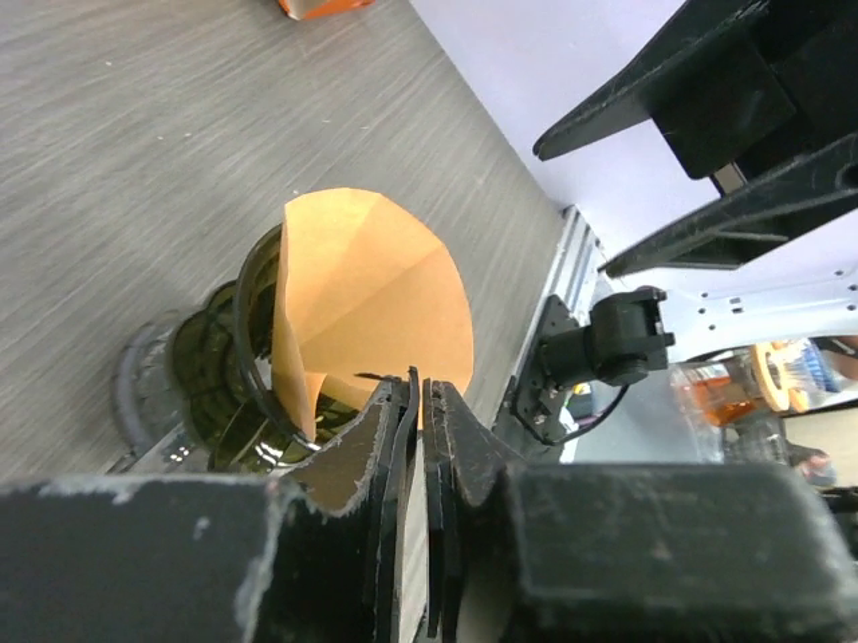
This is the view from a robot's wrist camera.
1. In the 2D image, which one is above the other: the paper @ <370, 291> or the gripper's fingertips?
The paper @ <370, 291>
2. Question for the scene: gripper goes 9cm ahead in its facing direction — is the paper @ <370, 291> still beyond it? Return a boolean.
False
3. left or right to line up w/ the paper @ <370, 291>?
left
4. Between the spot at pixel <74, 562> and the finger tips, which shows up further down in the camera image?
The spot at pixel <74, 562>
